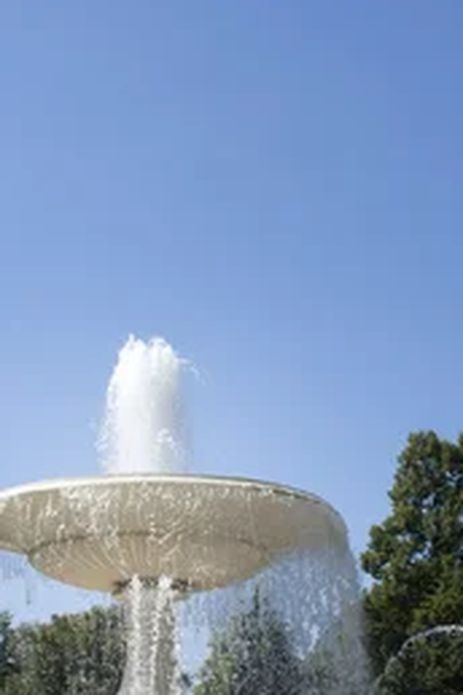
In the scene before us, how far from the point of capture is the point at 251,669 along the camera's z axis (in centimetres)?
5137

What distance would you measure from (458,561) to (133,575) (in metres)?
30.7

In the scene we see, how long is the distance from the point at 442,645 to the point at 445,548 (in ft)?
11.1

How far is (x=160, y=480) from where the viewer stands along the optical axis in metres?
15.9

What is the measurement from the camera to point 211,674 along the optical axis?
2168 inches

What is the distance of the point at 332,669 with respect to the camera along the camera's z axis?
45.4 m

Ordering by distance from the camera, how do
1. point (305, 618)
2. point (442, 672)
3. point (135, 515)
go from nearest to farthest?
point (135, 515) < point (305, 618) < point (442, 672)

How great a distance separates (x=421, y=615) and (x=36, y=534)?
28751mm

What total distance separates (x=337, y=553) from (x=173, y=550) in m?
2.12

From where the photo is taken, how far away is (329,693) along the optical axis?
46608 mm

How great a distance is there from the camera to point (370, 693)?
44.5m

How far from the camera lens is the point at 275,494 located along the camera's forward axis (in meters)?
16.2

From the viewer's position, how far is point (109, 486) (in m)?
16.1

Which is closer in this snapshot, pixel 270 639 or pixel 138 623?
pixel 138 623

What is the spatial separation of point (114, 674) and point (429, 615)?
11134 millimetres

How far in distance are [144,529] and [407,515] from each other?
1250 inches

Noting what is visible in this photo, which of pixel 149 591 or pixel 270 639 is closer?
pixel 149 591

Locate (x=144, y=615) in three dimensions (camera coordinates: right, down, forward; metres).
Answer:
(-0.98, 3.02, 17.56)

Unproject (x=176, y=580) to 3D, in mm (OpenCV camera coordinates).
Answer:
(-630, 2671, 17918)

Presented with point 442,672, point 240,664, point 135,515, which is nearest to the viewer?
point 135,515

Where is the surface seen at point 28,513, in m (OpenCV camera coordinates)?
(-2.19, 1.78, 16.81)

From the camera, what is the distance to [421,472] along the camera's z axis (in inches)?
1898

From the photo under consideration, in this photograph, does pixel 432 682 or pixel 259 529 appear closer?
pixel 259 529
